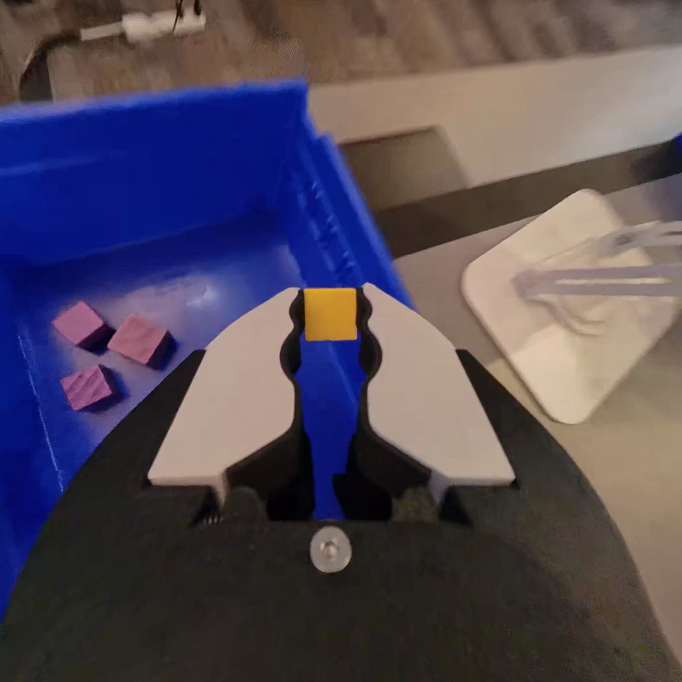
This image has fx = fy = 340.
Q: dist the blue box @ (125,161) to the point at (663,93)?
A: 0.685m
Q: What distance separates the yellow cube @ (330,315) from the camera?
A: 0.127m
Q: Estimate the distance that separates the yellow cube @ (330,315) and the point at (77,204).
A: 0.170m
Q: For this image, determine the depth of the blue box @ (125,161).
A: 0.169m
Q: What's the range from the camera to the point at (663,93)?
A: 0.462m
